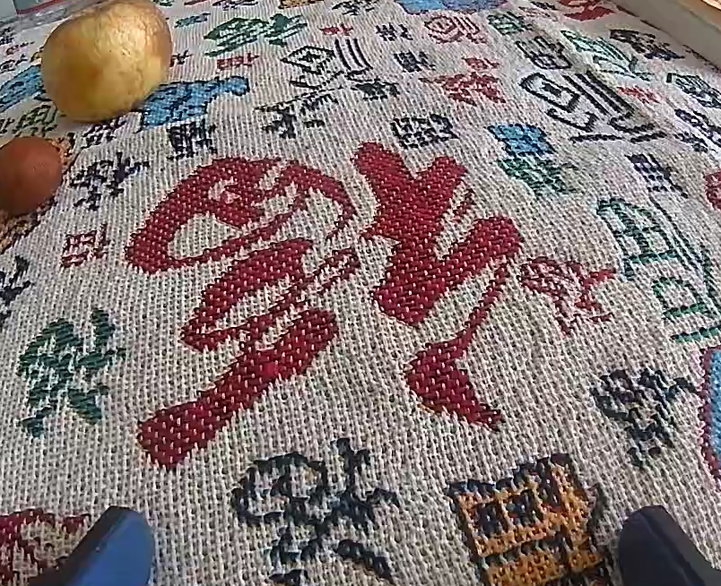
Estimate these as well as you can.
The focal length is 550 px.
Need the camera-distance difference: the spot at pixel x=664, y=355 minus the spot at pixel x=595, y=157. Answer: Looks like -6.3 cm.
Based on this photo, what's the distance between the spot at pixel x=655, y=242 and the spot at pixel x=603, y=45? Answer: It's about 18.3 cm.
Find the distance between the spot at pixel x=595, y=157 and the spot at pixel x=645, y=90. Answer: Just about 8.5 cm.
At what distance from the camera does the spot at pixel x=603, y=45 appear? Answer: About 28.2 cm from the camera.
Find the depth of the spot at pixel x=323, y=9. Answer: I'd say 32.1 cm.
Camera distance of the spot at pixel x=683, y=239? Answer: Roughly 16.6 cm from the viewpoint.
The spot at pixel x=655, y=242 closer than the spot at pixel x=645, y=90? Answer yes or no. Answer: yes
